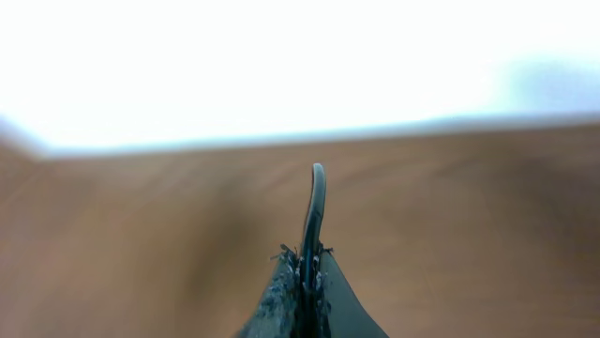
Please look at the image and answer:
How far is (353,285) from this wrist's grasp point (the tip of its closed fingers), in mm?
307

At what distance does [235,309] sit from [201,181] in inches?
9.76

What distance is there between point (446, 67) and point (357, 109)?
132 millimetres

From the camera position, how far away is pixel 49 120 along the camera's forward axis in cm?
75.4

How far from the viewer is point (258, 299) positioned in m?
0.41

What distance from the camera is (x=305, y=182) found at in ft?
1.57

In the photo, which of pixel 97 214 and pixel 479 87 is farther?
pixel 97 214

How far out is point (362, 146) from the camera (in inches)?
18.54

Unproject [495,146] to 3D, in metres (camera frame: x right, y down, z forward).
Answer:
(0.258, -0.027, 0.393)

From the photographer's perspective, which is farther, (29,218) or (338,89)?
(29,218)

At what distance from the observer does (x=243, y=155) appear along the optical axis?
56.2 cm

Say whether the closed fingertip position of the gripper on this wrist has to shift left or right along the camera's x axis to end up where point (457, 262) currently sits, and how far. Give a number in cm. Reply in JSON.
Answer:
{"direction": "right", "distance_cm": 18.1}

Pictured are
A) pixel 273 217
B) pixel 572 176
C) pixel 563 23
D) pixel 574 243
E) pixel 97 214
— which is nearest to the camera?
pixel 563 23

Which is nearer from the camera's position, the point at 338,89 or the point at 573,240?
the point at 573,240

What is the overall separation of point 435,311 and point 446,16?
0.31m

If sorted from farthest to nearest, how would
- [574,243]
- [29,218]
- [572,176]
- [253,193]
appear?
[29,218] → [253,193] → [572,176] → [574,243]

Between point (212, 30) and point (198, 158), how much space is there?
0.28 metres

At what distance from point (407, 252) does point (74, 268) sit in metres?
0.61

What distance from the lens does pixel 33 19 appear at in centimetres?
46.0

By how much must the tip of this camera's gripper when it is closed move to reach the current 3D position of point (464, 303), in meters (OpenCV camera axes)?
(0.177, 0.109, 0.225)

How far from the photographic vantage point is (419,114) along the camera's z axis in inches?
16.63

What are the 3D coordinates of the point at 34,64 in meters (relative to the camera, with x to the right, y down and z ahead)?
(-0.492, -0.193, 0.563)

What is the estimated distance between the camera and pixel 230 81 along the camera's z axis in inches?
18.20

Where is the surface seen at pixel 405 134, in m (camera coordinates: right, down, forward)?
(0.161, -0.049, 0.453)

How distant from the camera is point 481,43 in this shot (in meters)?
0.32

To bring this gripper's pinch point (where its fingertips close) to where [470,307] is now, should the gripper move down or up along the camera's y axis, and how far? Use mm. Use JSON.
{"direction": "down", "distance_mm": 111}

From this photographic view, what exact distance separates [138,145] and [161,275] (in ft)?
1.16
